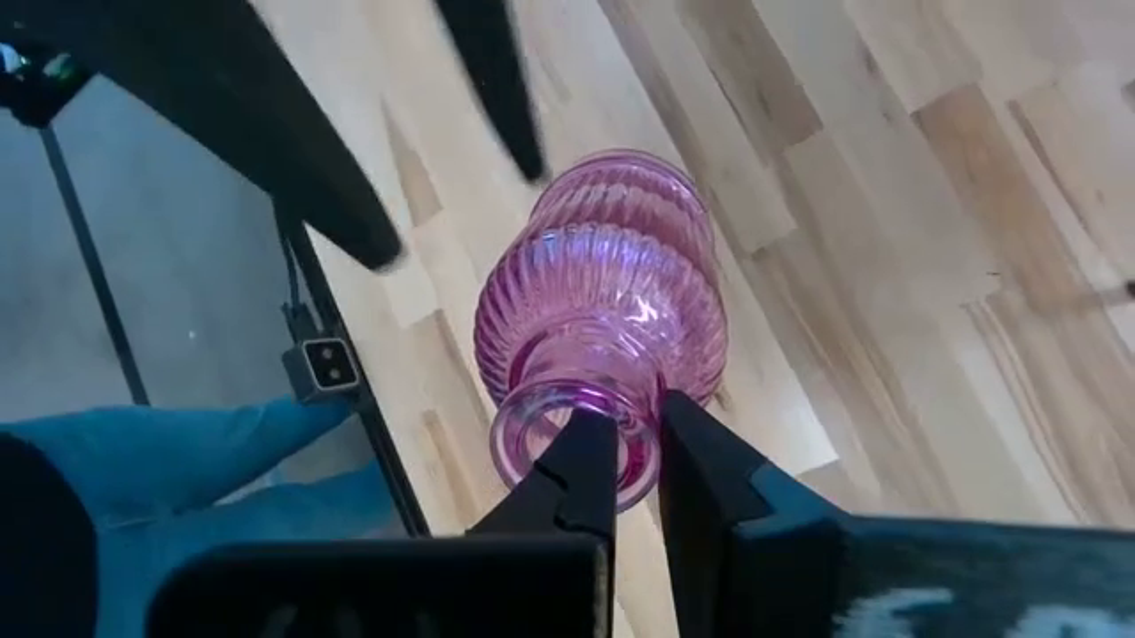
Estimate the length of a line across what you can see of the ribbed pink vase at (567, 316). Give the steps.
Actual span ≈ 5.9 cm
Opposite edges: (481, 297), (723, 352)
Apparent span = sqrt((723 - 481)^2 + (352 - 297)^2) = 248 px
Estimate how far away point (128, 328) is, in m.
1.876
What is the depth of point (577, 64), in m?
0.426
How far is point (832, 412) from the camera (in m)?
0.369
